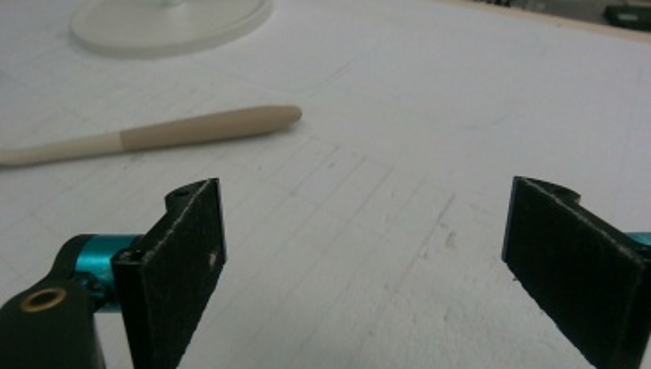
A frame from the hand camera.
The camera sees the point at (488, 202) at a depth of 21.3 centimetres.
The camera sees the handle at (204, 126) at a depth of 25.2 centimetres.
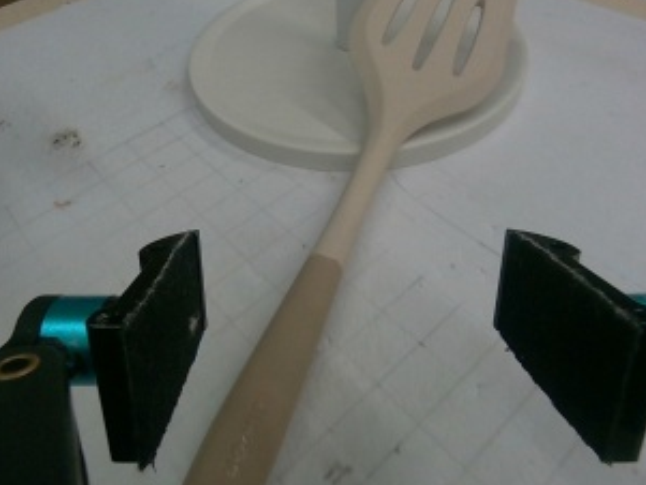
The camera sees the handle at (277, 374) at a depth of 15.7 centimetres.
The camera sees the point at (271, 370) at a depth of 15.7 centimetres.
